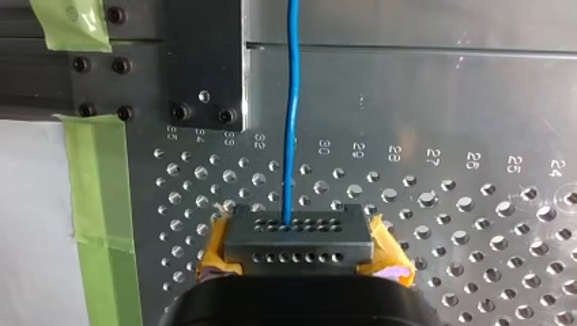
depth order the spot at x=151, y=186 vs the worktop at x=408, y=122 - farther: the spot at x=151, y=186
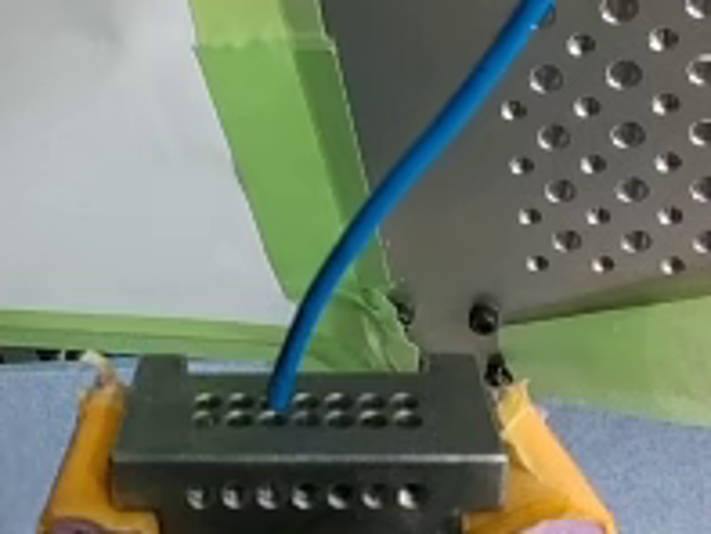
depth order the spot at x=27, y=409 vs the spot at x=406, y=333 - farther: the spot at x=27, y=409
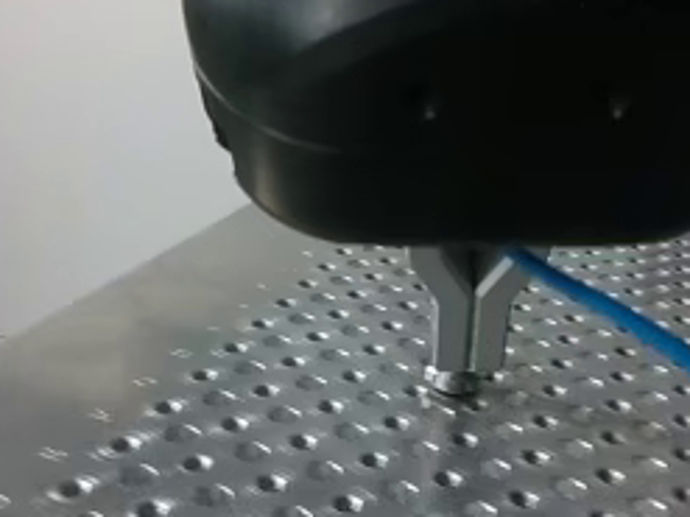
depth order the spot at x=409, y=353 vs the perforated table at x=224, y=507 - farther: the spot at x=409, y=353
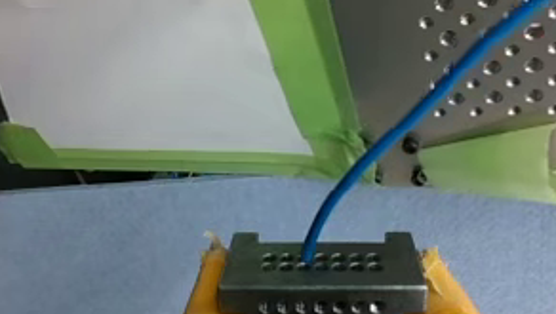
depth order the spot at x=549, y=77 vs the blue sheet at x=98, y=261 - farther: the blue sheet at x=98, y=261
